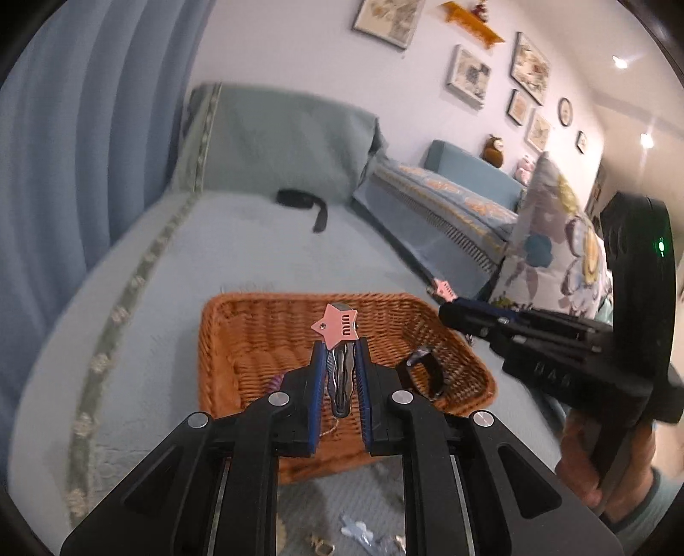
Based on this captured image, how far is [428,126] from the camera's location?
3.877 feet

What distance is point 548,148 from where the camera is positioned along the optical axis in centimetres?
144.6

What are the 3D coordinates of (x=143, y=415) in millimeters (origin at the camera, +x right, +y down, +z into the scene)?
(-188, 126, 173)

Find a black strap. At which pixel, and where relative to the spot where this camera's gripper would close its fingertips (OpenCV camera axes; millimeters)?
(303,205), offset (-132, -305, 754)

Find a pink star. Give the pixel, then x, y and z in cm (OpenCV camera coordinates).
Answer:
(336,329), at (-0.3, 2.2, 12.4)

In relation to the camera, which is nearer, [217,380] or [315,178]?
[217,380]

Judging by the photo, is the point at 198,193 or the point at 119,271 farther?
the point at 198,193

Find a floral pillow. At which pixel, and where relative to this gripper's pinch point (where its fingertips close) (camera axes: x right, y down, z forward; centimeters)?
[555,239], offset (38.9, -11.4, 22.5)

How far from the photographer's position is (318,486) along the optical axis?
174 mm

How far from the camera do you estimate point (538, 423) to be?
283 millimetres

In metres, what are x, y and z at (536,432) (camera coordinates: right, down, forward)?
(0.293, 0.225, 0.266)

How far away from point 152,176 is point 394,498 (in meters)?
1.01

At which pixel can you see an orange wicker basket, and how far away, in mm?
(265,324), 280 mm

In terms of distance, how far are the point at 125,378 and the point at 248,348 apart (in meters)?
0.15

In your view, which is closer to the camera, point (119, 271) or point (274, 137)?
point (119, 271)

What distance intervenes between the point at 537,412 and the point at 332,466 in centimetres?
38.1

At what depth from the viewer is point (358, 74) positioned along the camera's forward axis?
0.94 m

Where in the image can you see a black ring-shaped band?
(423,372)

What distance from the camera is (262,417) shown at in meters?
0.07

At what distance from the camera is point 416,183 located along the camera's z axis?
0.79m

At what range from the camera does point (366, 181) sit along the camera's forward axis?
1013 mm

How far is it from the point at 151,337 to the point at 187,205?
22.09 inches
